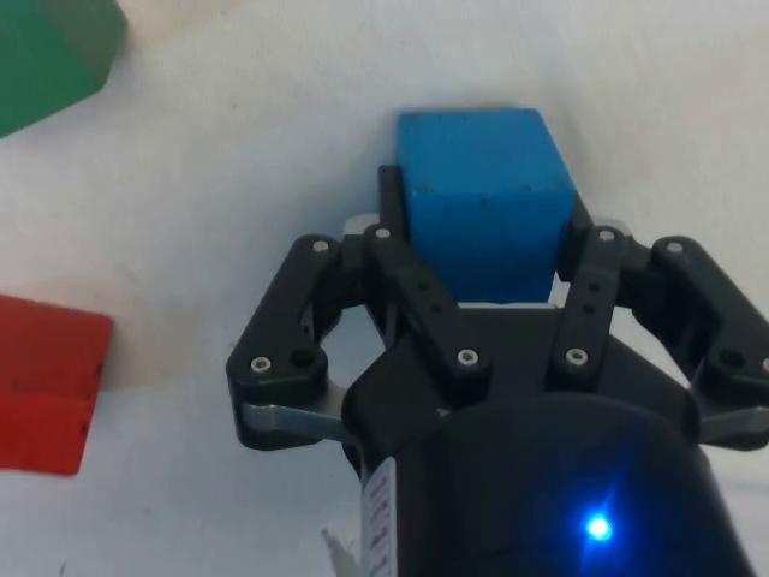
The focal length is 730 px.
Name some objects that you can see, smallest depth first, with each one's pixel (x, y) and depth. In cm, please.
green block: [55, 54], 18.2 cm
red cube: [52, 358], 27.8 cm

